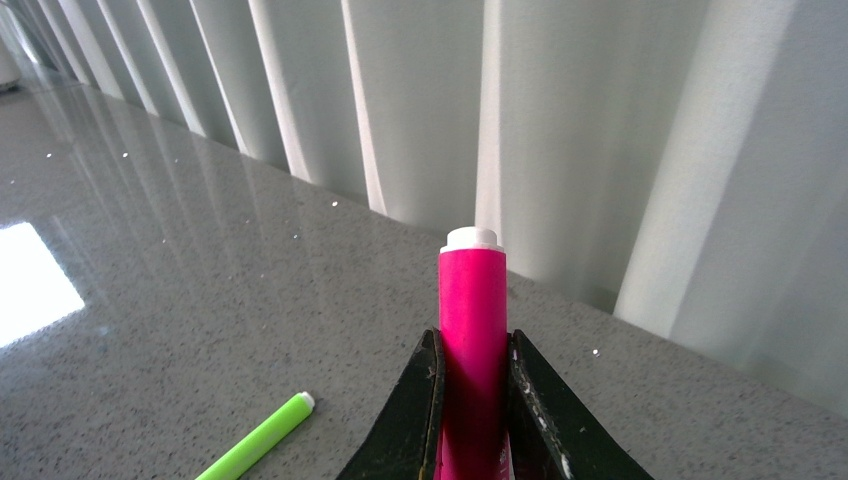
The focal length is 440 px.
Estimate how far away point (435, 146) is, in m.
0.444
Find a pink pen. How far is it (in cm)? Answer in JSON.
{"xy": [472, 257], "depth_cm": 9.1}
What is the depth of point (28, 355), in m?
0.370
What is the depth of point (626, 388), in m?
0.306
